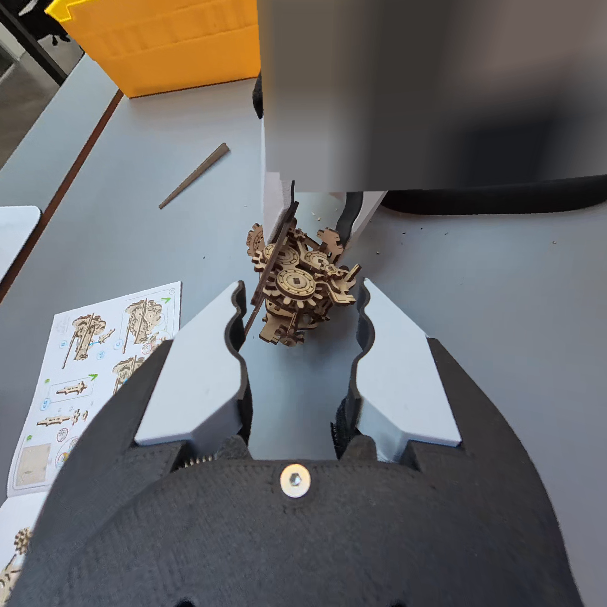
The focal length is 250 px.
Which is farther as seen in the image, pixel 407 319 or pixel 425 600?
pixel 407 319

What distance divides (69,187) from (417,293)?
0.45 meters

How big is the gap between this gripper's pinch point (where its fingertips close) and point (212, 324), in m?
0.07

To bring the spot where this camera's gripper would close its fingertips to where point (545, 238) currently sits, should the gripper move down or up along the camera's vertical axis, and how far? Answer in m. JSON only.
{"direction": "up", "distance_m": 0.032}

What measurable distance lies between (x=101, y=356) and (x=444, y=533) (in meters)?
0.27

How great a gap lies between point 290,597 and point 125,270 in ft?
0.98

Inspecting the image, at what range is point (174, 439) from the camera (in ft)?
0.20

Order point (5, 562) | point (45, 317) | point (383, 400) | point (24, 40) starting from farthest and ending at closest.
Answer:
point (24, 40) > point (45, 317) > point (5, 562) > point (383, 400)

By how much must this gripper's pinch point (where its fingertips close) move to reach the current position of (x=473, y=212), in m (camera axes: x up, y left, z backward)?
(0.057, -0.133, -0.047)

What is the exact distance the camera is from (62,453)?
0.20 m

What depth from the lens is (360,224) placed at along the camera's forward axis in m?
0.15

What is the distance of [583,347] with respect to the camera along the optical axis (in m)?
0.15

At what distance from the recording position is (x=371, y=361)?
8.2 centimetres

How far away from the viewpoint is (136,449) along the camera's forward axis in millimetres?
60

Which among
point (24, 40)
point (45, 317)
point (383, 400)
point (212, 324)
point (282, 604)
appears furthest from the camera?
point (24, 40)

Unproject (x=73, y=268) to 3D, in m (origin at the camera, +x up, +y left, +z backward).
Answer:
(0.039, 0.253, -0.279)

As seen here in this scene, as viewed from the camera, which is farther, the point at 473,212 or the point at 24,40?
the point at 24,40

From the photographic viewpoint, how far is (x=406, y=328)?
96mm

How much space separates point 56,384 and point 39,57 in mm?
2521

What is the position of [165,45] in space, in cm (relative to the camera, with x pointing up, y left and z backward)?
(32.1, 17.2, -31.7)

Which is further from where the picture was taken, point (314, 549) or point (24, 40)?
point (24, 40)

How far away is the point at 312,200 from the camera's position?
24.2 cm

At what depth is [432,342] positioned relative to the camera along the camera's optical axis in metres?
0.09

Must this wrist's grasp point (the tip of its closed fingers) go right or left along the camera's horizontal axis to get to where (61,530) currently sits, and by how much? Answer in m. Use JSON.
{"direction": "left", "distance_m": 0.044}

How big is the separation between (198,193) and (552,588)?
332mm

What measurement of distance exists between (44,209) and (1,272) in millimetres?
97

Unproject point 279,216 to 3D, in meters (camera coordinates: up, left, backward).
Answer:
(0.047, 0.013, -0.137)
